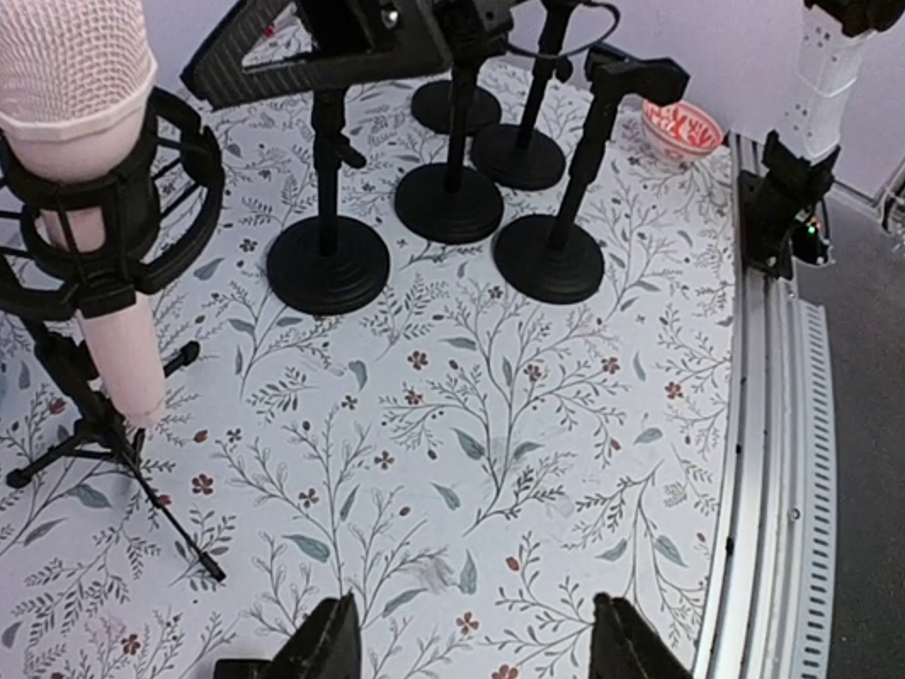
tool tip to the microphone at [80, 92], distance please 15.0 cm away.
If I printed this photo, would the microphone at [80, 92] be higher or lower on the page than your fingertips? The microphone at [80, 92] is higher in the photo.
